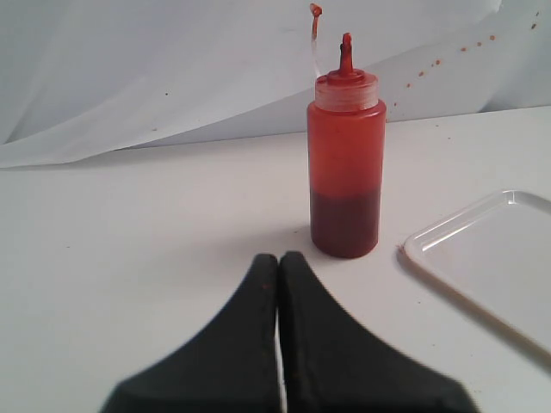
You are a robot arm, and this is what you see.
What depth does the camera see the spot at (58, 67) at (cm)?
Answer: 56.6 cm.
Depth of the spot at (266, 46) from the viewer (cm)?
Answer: I'd say 58.3 cm.
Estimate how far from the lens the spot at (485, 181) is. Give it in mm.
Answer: Its depth is about 513 mm.
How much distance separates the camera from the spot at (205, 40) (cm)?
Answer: Depth: 56.8 cm.
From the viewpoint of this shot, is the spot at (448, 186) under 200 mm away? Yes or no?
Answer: No
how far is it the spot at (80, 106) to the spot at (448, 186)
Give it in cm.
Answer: Close to 49.8 cm.
